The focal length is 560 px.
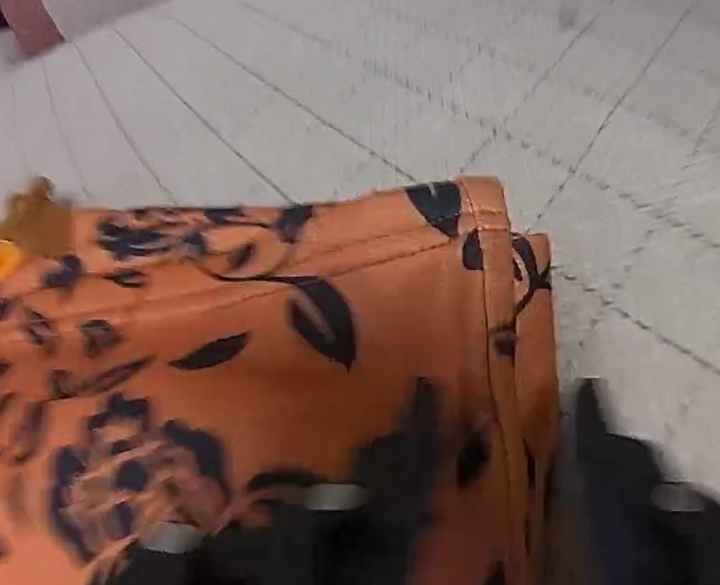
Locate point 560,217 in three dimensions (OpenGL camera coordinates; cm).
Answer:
(6.5, 2.4, -17.1)

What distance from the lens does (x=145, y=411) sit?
17.2cm

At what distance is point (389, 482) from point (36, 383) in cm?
17.6

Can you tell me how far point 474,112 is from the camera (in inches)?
8.26

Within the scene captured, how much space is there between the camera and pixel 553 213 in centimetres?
17.3

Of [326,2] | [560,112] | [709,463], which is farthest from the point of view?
[326,2]

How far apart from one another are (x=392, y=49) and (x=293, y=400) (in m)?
0.178

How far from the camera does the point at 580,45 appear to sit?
0.692 ft

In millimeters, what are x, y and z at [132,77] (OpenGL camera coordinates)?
(-163, 138, -337)

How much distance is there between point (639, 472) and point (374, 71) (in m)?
0.215

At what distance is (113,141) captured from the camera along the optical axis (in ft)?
0.974

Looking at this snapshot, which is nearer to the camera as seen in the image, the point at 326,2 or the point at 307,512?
the point at 307,512

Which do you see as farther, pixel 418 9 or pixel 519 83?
pixel 418 9

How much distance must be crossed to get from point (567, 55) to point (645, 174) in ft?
0.247

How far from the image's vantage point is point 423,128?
21.4 centimetres

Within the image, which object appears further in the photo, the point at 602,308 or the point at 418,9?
the point at 418,9

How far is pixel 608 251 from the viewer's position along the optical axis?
0.522 ft

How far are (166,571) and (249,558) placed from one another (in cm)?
1.3

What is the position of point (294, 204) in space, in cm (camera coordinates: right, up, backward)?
(-2.6, 3.3, -21.5)

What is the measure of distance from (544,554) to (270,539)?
8.0 cm

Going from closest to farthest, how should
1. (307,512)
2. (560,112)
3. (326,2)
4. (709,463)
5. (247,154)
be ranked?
(307,512) → (709,463) → (560,112) → (247,154) → (326,2)

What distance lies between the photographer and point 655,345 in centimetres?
13.9

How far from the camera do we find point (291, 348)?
160 mm
